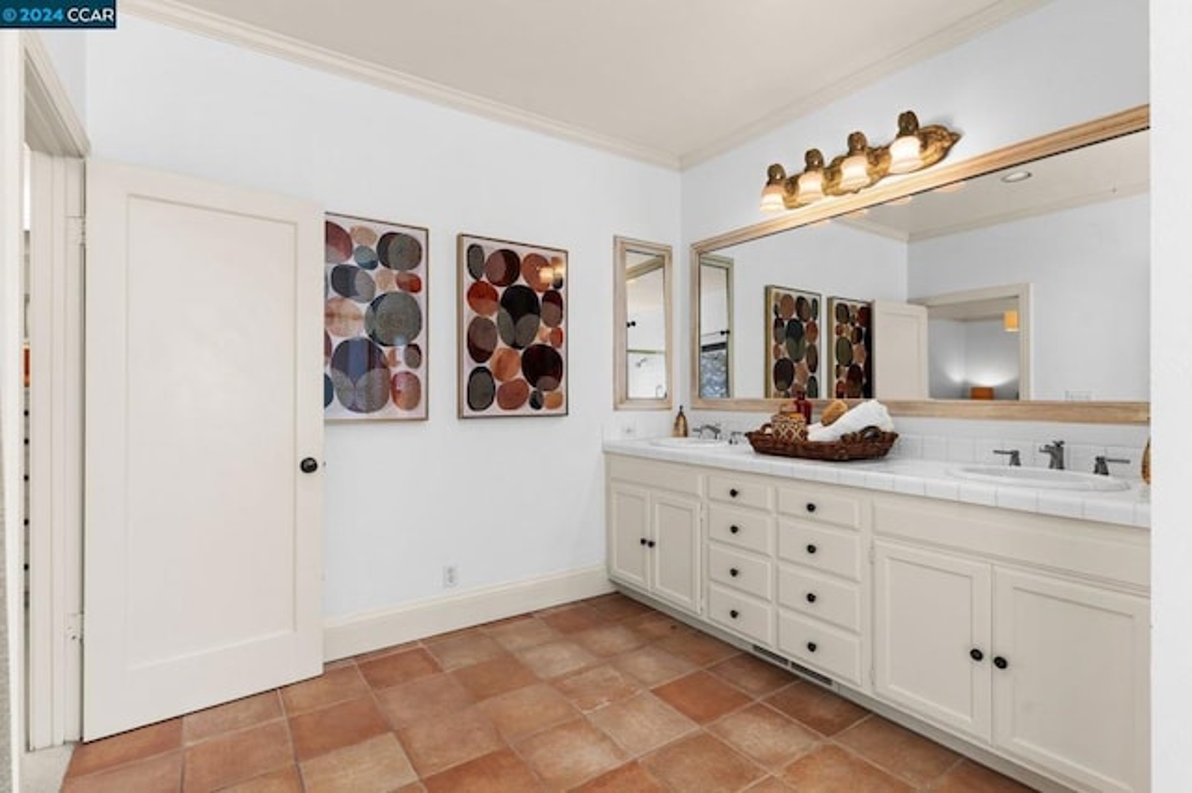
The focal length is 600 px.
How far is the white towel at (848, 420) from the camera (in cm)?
249.2
